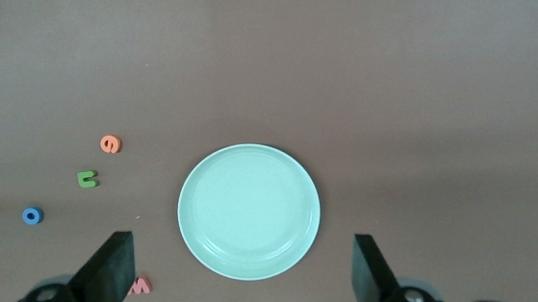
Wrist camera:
Ignoring sideways offset, the blue plate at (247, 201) is ahead of the fingertips along the approach axis by 35.8 centimetres.
